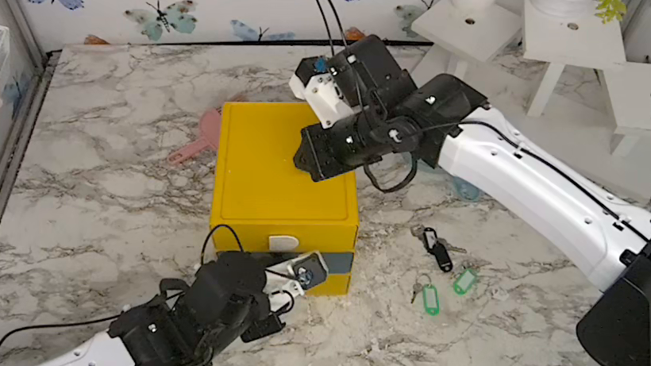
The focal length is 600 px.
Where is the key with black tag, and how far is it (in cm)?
(441, 251), 96.0 cm
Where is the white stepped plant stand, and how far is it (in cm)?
(553, 43), 94.0 cm
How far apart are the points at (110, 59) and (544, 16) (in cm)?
83.0
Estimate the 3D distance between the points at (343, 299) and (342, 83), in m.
0.414
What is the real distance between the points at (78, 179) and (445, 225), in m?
0.636
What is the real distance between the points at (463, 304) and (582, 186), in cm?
46.4
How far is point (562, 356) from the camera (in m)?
0.858
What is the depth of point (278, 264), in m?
0.712
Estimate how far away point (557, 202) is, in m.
0.503
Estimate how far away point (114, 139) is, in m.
1.109
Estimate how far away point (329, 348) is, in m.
0.867
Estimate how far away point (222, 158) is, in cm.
80.2
